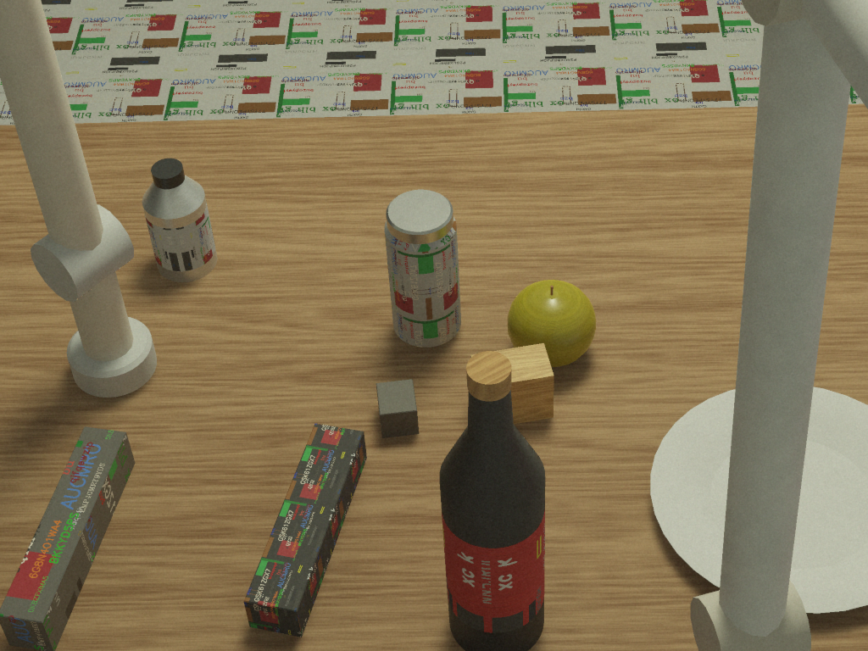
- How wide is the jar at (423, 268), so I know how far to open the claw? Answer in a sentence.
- The span of the jar at (423, 268) from edge to edge is 0.2 feet.
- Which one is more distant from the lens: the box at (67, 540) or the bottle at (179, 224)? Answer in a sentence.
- Of the box at (67, 540) and the bottle at (179, 224), the camera is farther from the bottle.
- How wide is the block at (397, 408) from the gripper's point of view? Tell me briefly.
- Measured across, the block at (397, 408) comes to 0.1 feet.
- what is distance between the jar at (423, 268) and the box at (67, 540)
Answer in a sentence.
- Between the jar at (423, 268) and the box at (67, 540), the distance is 1.3 feet.
